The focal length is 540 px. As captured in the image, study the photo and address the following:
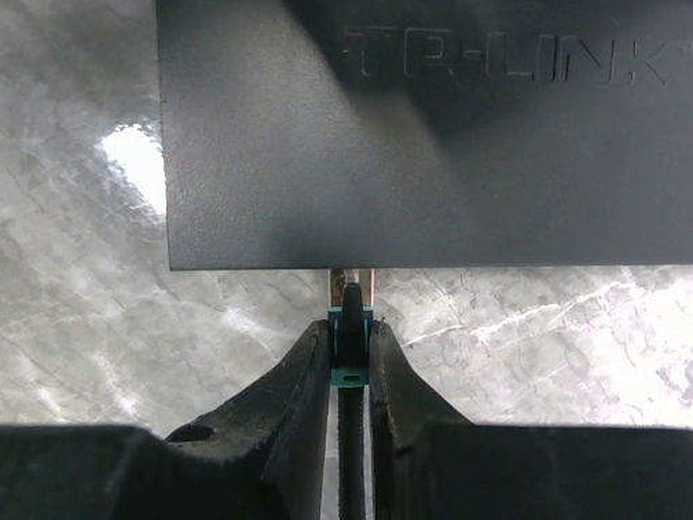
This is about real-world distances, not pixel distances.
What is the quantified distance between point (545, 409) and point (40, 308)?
151 millimetres

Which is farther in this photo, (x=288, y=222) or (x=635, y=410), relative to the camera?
(x=635, y=410)

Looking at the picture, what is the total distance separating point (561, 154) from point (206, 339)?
0.11m

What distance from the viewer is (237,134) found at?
0.402ft

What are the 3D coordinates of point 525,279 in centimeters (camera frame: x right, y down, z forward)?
(5.4, 0.6, 16.0)

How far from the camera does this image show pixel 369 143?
0.12 meters

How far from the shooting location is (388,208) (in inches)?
5.00

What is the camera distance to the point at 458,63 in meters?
0.12

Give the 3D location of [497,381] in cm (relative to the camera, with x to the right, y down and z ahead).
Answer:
(4.7, 3.8, 16.5)

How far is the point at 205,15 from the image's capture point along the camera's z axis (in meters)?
0.12

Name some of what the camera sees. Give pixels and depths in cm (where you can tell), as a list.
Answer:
- plug (351, 352): 13.8 cm
- black TP-LINK switch (470, 132): 12.4 cm
- black cable (354, 517)

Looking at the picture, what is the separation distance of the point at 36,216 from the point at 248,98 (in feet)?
0.23

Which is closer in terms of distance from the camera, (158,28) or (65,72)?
(158,28)

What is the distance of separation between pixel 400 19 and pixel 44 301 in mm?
118

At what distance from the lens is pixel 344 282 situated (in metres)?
0.14

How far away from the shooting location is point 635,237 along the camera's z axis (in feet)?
0.43

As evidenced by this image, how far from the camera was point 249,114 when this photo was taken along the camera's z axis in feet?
0.40
